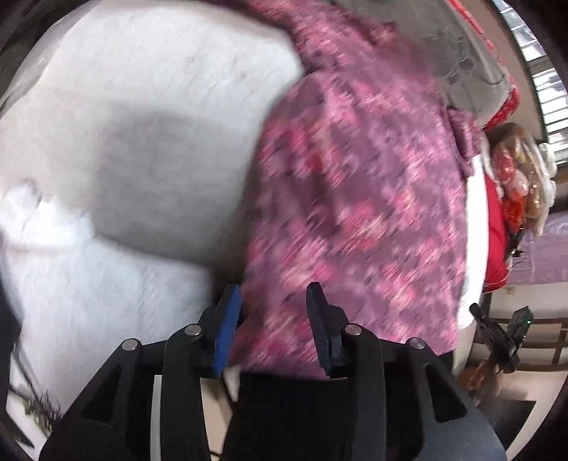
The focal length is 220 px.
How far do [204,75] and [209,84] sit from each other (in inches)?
0.53

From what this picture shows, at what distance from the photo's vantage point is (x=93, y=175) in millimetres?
127

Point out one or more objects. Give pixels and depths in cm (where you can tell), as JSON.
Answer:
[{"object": "pink patterned garment", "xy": [355, 199]}, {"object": "white fleece blanket", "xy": [142, 106], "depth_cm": 13.0}]

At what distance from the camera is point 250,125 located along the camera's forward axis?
0.17 meters

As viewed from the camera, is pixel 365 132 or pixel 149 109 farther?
pixel 365 132

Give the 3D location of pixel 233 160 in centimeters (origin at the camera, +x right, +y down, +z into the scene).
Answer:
(-3.3, -6.0, 16.8)

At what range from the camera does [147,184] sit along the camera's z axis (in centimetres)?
14.6

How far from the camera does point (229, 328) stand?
0.290 ft

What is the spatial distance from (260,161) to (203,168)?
0.05m

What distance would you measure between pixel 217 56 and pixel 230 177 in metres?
0.13

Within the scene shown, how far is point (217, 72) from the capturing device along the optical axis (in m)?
0.15

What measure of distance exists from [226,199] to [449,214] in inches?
13.63

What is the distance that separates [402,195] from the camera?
0.22m

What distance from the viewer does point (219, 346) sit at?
0.07m

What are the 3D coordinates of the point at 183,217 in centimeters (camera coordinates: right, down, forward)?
(-7.5, -1.4, 16.9)

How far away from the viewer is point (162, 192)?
6.03 inches
